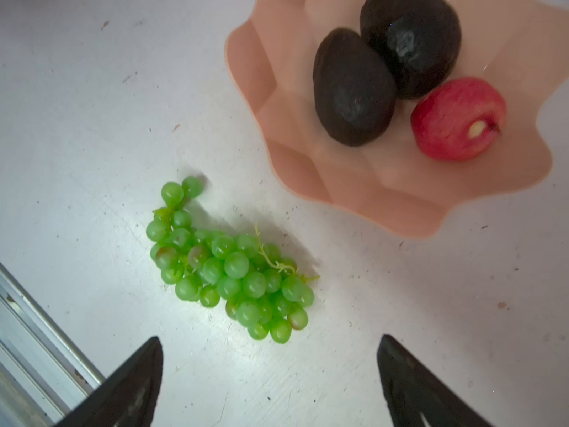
Is the red apple at (456, 118) more in the foreground than point (485, 234)?
=> Yes.
Estimate the true distance between the aluminium rail at (12, 295) and the red apple at (456, 118).
=> 16.4 inches.
Measure how far point (209, 349) and the peach-pink fruit bowl at (400, 206) are from each other.
=> 8.4 inches.
Depth ordering question: point (360, 280) in front of point (341, 41) relative to the camera?
=> No.
How distant is point (485, 234) from point (360, 280)?
=> 5.0 inches.
which of the aluminium rail at (12, 295) and the peach-pink fruit bowl at (400, 206) does the camera see from farther away
=> The aluminium rail.
